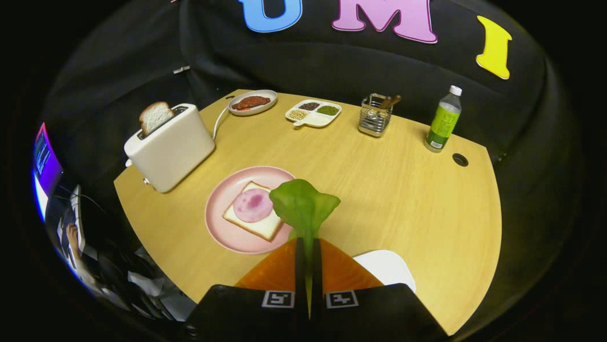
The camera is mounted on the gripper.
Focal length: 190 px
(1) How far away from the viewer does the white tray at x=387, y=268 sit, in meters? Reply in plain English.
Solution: Relative to the camera, the white tray at x=387, y=268 sits at a depth of 0.227 m.
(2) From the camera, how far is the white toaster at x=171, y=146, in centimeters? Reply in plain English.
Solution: Seen from the camera, the white toaster at x=171, y=146 lies at a depth of 35.9 cm.
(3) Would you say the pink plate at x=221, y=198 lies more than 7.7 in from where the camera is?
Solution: yes
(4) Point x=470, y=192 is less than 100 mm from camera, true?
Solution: no
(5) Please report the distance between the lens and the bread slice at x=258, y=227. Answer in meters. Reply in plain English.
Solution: Along the camera's viewing axis, the bread slice at x=258, y=227 is 0.290 m out.
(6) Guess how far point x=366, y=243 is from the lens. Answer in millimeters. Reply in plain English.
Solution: Point x=366, y=243 is at a depth of 270 mm.
